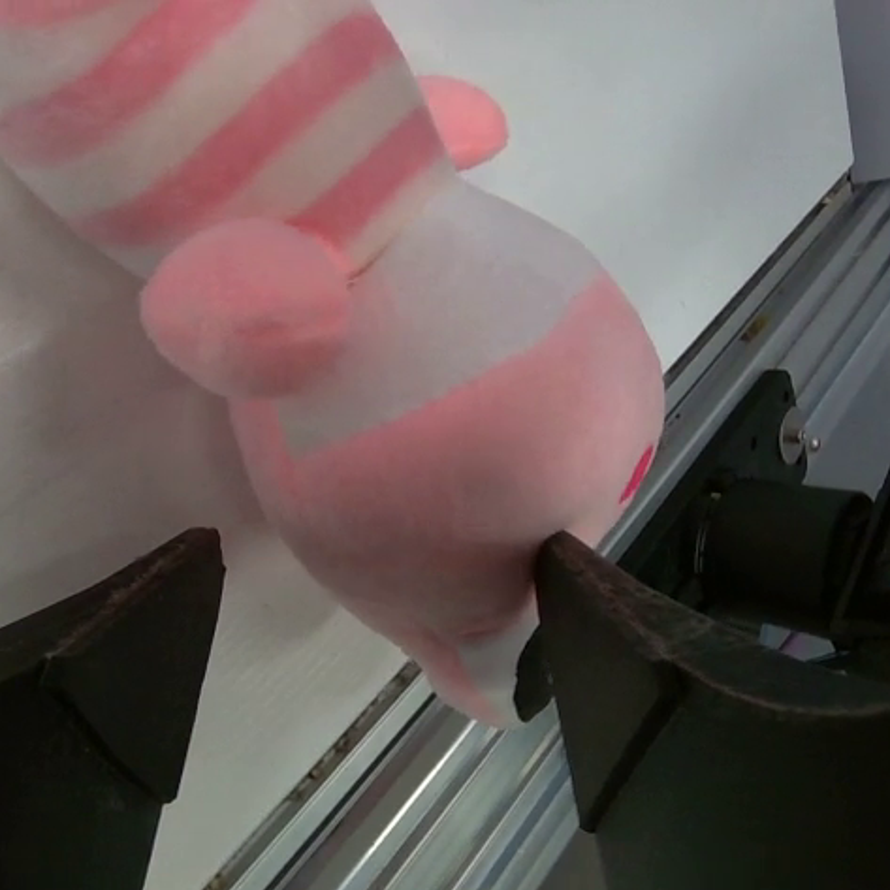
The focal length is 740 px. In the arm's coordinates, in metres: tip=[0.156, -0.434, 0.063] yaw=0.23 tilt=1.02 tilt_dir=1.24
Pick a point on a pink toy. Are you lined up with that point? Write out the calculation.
Pink toy: pixel (439, 375)
Going straight down, the gripper lands at: (375, 542)
Offset right in the image ≈ -0.007 m (measured in the arm's xy plane; from this camera angle, the point appears right of the landing spot)
Offset up in the image ≈ 0.032 m
Image right, in the arm's axes = (cos(yaw), sin(yaw)) = (cos(0.23), sin(0.23)) = (0.974, 0.228)
Image up, in the arm's axes = (-sin(yaw), cos(yaw)) = (-0.228, 0.974)
Move = offset right × image right + offset up × image up = -0.007 × (0.974, 0.228) + 0.032 × (-0.228, 0.974) = (-0.014, 0.030) m
New position = tip + move = (0.156, -0.434) + (-0.014, 0.030) = (0.142, -0.404) m
Distance to move = √((-0.014)² + 0.030²) = 0.033 m
Lined up (within 0.02 m)? 0.033 ≥ 0.02, so no
